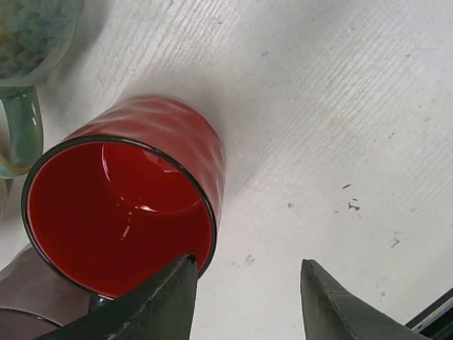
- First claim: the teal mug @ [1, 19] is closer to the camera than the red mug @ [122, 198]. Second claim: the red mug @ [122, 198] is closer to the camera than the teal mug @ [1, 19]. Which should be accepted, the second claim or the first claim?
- The first claim.
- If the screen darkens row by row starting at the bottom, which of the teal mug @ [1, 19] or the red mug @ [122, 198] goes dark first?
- The red mug.
